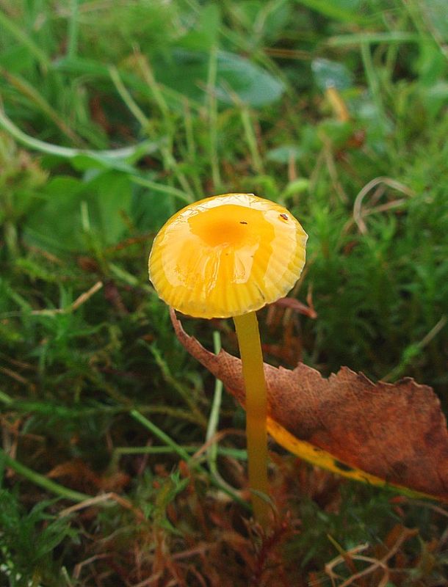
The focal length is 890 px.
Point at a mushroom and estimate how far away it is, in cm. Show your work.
Position in the image: (231, 285)
Endpoints: (219, 197), (266, 519)
Size in the image = √((266 − 219)² + (519 − 197)²) = 325 px
Physical size ≈ 4.4 cm
Depth = focal length × physical size ÷ size in the image = 890 × 4.4 ÷ 325 = 12.0 cm
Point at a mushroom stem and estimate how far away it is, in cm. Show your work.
Position in the image: (254, 410)
Endpoints: (248, 313), (263, 524)
Size in the image = √((263 − 248)² + (524 − 313)²) = 212 px
Physical size ≈ 3.1 cm
Depth = focal length × physical size ÷ size in the image = 890 × 3.1 ÷ 212 = 13.0 cm
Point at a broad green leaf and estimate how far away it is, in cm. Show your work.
Position in the image: (330, 74)
Endpoints: (311, 66), (351, 83)
Size in the image = √((351 − 311)² + (83 − 66)²) = 43 px
Physical size ≈ 1.1 cm
Depth = focal length × physical size ÷ size in the image = 890 × 1.1 ÷ 43 = 22.8 cm
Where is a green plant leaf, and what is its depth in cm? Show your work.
Position in the image: (226, 80)
Endpoints: (154, 65), (283, 89)
Size in the image = √((283 − 154)² + (89 − 65)²) = 131 px
Physical size ≈ 3.2 cm
Depth = focal length × physical size ÷ size in the image = 890 × 3.2 ÷ 131 = 21.7 cm
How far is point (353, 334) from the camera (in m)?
0.162
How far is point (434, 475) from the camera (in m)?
0.130
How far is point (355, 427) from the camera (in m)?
0.130
